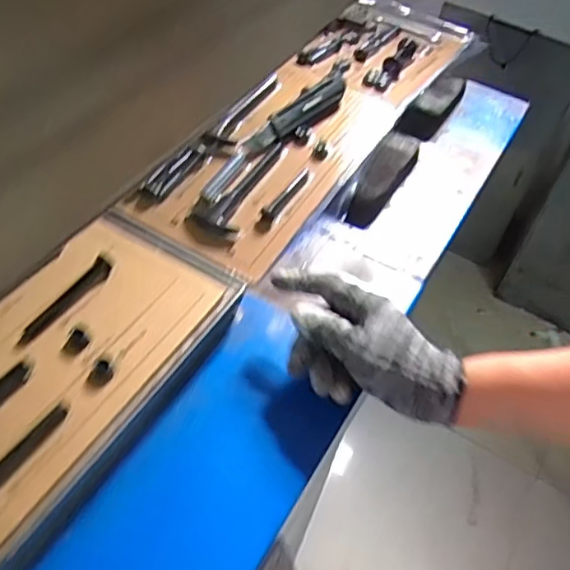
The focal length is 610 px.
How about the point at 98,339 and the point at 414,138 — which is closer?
the point at 98,339

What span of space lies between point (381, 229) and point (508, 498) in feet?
3.42

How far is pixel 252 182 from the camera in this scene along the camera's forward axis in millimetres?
649

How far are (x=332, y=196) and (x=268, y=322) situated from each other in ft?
0.56

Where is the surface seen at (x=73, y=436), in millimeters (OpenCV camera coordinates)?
(-147, 105, 428)

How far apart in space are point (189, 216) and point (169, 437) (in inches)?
9.06

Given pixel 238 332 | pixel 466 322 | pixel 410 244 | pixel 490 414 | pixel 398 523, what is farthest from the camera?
pixel 466 322

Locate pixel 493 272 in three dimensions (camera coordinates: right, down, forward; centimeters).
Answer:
(70.4, -4.3, 206.7)

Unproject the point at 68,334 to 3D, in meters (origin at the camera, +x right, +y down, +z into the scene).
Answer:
(-0.167, 0.038, 0.473)

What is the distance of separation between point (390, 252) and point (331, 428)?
224mm

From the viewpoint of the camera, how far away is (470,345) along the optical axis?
183.5 cm

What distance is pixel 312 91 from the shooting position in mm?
721

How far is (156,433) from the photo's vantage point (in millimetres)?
467

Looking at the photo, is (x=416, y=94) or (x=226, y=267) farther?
(x=416, y=94)

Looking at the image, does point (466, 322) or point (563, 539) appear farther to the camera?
point (466, 322)

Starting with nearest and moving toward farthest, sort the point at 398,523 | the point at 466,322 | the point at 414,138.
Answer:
1. the point at 414,138
2. the point at 398,523
3. the point at 466,322

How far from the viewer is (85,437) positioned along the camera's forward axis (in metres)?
0.43

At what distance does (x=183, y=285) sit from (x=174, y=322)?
3.9cm

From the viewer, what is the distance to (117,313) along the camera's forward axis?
49.3cm

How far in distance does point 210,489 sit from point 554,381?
0.26 metres

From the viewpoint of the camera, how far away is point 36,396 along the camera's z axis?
0.44 metres

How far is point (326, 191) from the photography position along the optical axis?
0.66 m

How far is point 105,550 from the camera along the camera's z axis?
1.389 feet
